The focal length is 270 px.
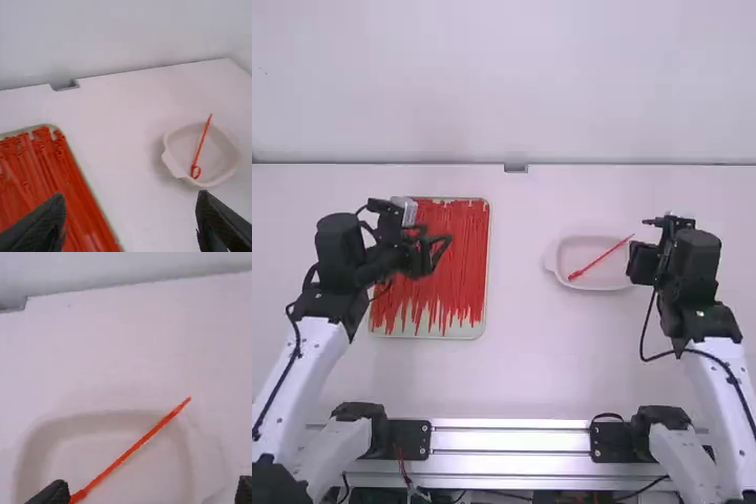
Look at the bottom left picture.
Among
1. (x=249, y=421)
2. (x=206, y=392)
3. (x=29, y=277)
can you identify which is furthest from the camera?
(x=29, y=277)

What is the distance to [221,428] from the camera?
1.030 feet

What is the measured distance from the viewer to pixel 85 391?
37.4 cm

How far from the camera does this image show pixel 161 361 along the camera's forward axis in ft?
1.25

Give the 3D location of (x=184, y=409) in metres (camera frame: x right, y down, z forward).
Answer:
(0.074, 0.040, 0.336)

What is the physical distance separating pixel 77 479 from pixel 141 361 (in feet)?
0.58

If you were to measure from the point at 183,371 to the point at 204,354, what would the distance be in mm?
42

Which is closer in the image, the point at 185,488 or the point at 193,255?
the point at 185,488

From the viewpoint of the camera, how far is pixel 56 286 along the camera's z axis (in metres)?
0.50

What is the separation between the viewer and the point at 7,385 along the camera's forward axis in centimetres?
40.2

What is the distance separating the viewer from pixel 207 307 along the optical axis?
1.386ft

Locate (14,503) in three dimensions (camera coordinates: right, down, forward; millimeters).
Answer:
(-110, 125, 273)

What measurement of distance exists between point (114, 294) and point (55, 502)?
0.43 metres

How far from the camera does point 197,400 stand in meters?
0.34

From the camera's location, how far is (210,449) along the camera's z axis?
284 millimetres

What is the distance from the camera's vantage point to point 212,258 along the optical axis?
44.7 centimetres

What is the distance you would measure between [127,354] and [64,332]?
0.375 feet

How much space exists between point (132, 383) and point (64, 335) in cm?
14.3

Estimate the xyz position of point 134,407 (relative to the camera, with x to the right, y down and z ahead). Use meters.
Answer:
(0.010, 0.034, 0.309)

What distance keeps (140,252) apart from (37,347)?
0.730 ft

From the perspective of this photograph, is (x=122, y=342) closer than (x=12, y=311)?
Yes

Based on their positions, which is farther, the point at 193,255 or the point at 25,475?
the point at 193,255

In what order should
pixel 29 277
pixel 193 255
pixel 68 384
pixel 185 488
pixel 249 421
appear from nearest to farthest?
pixel 185 488 → pixel 249 421 → pixel 68 384 → pixel 193 255 → pixel 29 277
